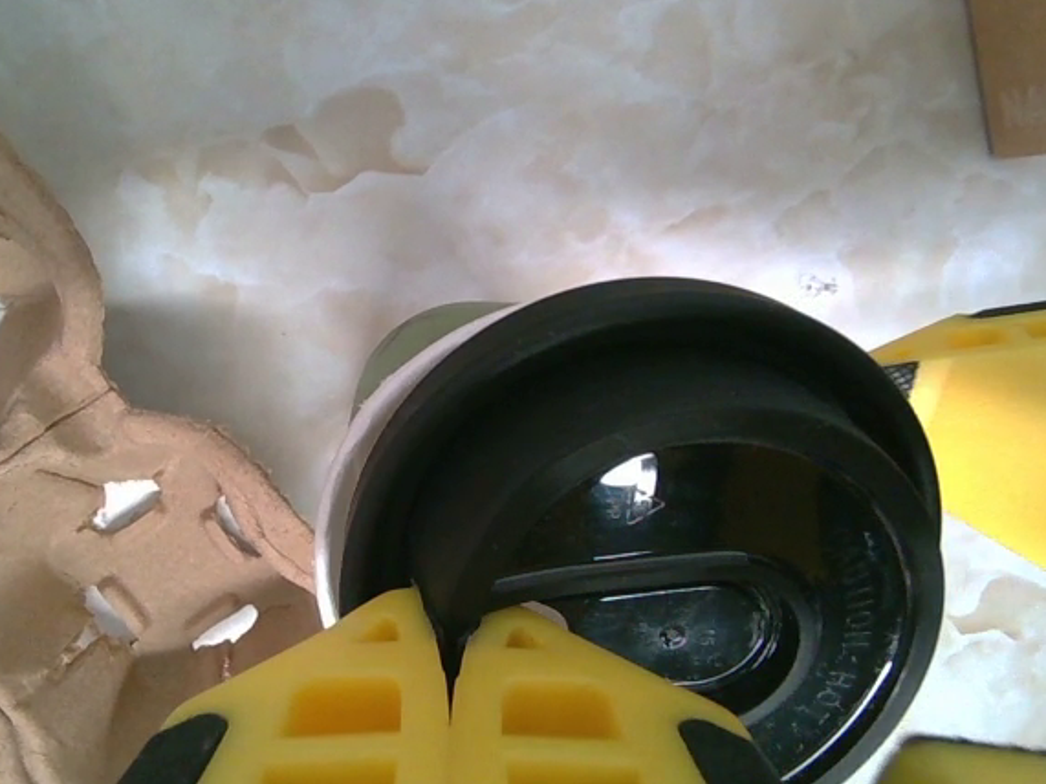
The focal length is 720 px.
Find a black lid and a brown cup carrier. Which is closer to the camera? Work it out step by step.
Black lid: pixel (665, 460), depth ≈ 8.9 cm
Brown cup carrier: pixel (79, 539), depth ≈ 21.5 cm
Compare the depths: 8.9 < 21.5
Closer: black lid
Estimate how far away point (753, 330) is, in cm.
9.3
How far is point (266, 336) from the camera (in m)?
0.215
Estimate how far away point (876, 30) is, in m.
0.228
